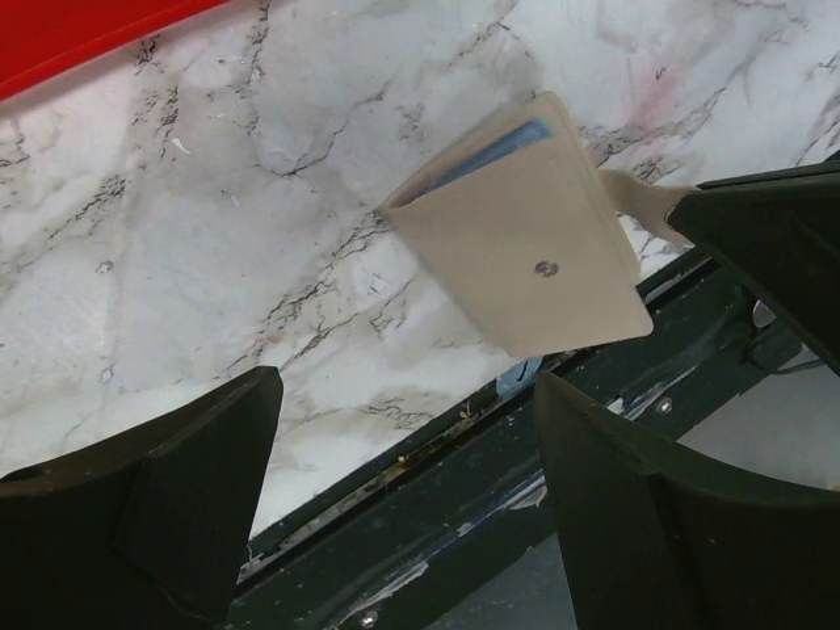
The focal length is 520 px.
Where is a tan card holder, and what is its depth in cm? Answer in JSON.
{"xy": [520, 236], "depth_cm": 20.3}
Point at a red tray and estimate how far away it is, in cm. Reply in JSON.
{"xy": [47, 36], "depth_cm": 12.3}
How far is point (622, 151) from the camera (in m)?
0.256
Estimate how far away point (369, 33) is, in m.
0.186
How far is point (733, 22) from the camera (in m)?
0.250
